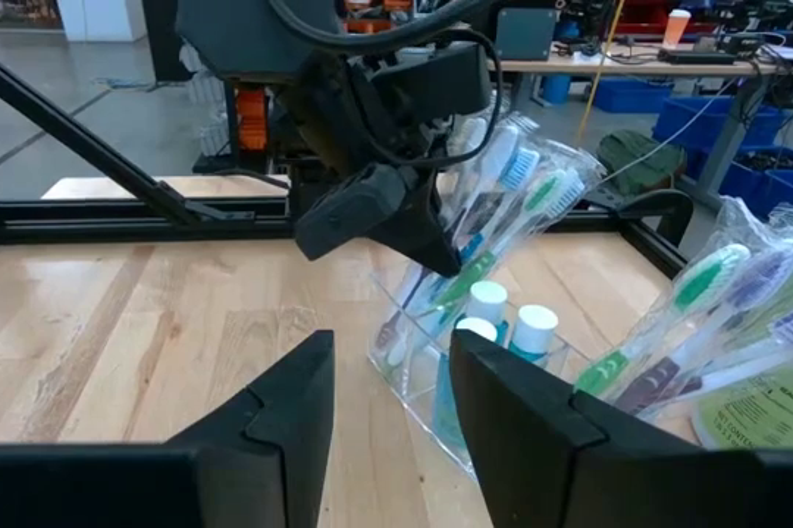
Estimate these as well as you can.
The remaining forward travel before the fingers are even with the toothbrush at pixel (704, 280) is 6.4 cm.
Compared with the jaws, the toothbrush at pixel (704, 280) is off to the right.
